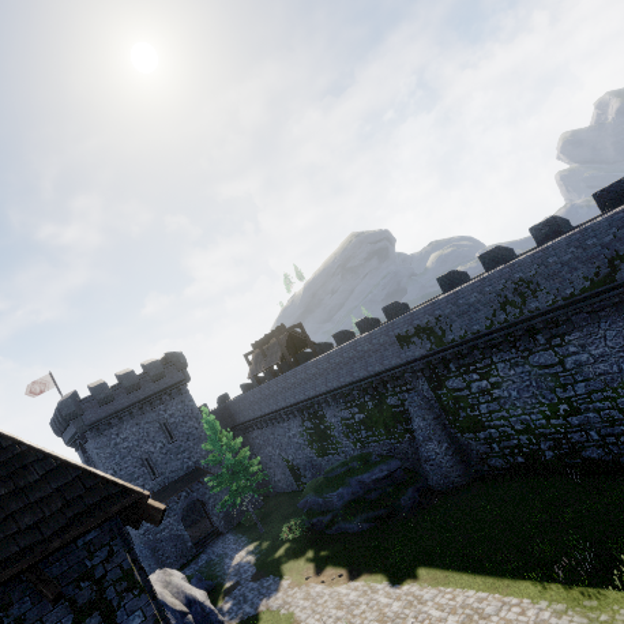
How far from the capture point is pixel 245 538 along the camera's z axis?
32.6m

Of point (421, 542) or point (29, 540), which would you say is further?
point (421, 542)

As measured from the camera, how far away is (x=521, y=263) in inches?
799

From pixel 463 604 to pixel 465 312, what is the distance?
13012 millimetres

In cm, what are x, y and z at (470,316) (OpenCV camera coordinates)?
(784, 45, 2267)

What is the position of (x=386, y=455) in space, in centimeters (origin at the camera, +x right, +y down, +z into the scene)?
(499, 1006, 2953)

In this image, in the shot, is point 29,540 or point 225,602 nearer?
point 29,540

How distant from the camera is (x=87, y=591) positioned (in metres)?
5.88

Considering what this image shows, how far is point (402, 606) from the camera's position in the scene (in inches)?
658

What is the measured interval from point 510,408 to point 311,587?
13.9 meters

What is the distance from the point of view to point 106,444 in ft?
115

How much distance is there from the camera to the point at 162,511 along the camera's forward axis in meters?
6.27

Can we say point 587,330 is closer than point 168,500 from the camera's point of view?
Yes

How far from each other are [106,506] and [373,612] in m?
15.7

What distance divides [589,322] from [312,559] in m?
19.0

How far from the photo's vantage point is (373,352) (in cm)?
2789

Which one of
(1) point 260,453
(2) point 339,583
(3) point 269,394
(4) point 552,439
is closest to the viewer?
(2) point 339,583

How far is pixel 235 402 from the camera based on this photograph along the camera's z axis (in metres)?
43.1

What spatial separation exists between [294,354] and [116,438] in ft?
57.0

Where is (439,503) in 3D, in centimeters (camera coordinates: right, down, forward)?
(705, 1089, 2414)

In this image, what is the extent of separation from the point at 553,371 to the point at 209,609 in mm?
17981

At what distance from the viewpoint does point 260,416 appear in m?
40.3

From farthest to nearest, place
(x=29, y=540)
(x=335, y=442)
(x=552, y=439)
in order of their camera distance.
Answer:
(x=335, y=442) → (x=552, y=439) → (x=29, y=540)
